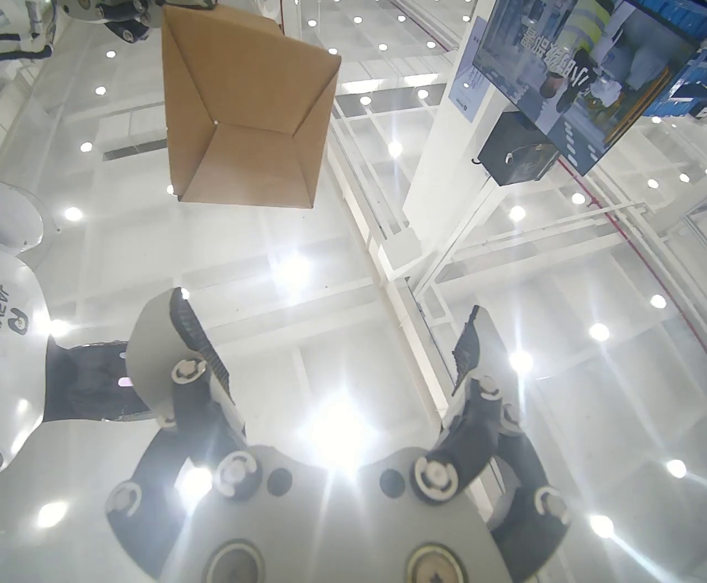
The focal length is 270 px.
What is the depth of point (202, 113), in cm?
11.6
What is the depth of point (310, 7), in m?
5.952
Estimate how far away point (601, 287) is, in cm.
513.7
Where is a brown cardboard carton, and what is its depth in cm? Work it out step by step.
Pixel: (249, 96)
Edges: (165, 101), (330, 110)
Size in the image = √((330 - 165)² + (110 - 101)²) = 165 px
True size ≈ 7.9 cm
Depth = focal length × true size / size in the image = 270 × 7.9 / 165 = 12.9 cm
